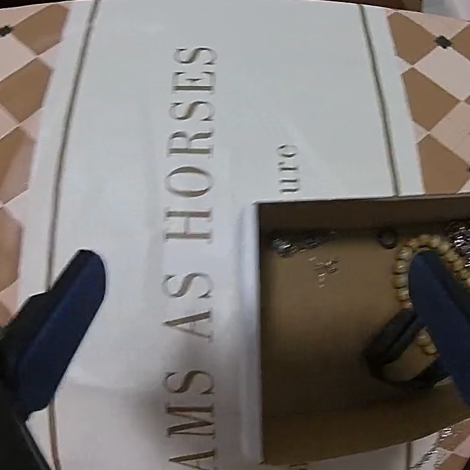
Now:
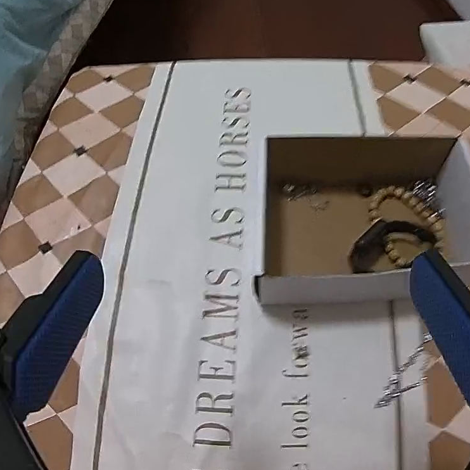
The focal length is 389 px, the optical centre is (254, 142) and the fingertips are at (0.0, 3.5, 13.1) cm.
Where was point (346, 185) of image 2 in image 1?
[362, 231]
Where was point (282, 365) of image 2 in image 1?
out of view
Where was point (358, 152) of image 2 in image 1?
[386, 209]
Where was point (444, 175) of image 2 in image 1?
out of view
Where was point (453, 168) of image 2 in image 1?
out of view
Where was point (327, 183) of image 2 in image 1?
[336, 230]
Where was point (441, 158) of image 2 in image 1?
out of view
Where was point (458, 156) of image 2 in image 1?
out of view
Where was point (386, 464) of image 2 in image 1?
out of view
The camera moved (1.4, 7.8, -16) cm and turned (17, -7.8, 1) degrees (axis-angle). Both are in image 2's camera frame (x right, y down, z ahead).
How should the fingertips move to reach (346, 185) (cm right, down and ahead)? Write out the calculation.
Same point in image 1: (362, 231)
Lens distortion: small
Without the rotation = (362, 231) rotated by (-17, 7.8, -1) degrees = (443, 372)
Disparity in y = 372 - 185 = 187 px
Pixels from centre = 372 - 142 = 230 px
Depth = (focal length · move down - pixels from centre · move ahead) / disparity = (389 · 7.8 - 230 · (-16)) / 187 = (3034.2 - (-3680)) / 187 = 6714.2 / 187 = 35.9 cm
Right of the camera ≈ 8.7 cm
Down from the camera ≈ 4.1 cm
From the fingertips = (right, down, depth) - fingertips = (8.7, 4.1, 35.9) - (0.0, 3.5, 13.1) = (8.7, 0.6, 22.8) cm
Between the fingers? no
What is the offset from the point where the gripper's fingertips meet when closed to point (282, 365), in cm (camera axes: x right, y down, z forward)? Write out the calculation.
Same point in image 1: out of view, so can't triangulate
Depth by eye ≈ 25.6 cm
Right of the camera ≈ 2.1 cm
Down from the camera ≈ 16.7 cm
From the fingertips = (right, down, depth) - fingertips = (2.1, 16.7, 25.6) - (0.0, 3.5, 13.1) = (2.1, 13.2, 12.5) cm
Between the fingers? no
